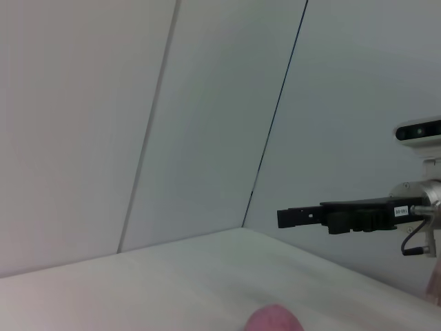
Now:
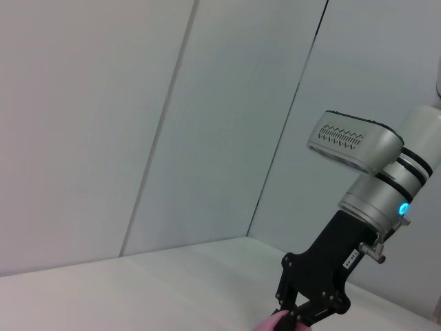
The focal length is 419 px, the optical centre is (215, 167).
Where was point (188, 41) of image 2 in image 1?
[172, 41]
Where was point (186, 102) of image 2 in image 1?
[174, 100]
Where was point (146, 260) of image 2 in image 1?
[143, 255]
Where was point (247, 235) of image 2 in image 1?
[242, 226]
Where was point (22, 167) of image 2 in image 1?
[18, 173]
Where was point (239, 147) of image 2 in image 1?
[229, 141]
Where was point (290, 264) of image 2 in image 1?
moved
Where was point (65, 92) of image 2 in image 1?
[54, 98]
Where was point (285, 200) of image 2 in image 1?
[278, 190]
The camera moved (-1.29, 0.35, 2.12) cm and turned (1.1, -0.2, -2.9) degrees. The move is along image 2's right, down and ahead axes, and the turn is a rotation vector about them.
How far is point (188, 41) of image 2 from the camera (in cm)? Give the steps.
Same point in image 1: (172, 41)
Lens distortion: small
Corrected for the turn = (172, 41) rotated by (-1.1, 0.2, 2.9) degrees = (180, 48)
Disparity in x = 180 - 188 = -8 px, too small to triangulate
Depth ≈ 57.0 cm
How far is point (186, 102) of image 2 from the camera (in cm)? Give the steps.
Same point in image 1: (174, 100)
Lens distortion: small
Corrected for the turn = (174, 100) rotated by (-1.1, 0.2, 2.9) degrees = (179, 106)
Disparity in x = 179 - 186 = -7 px, too small to triangulate
Depth ≈ 60.8 cm
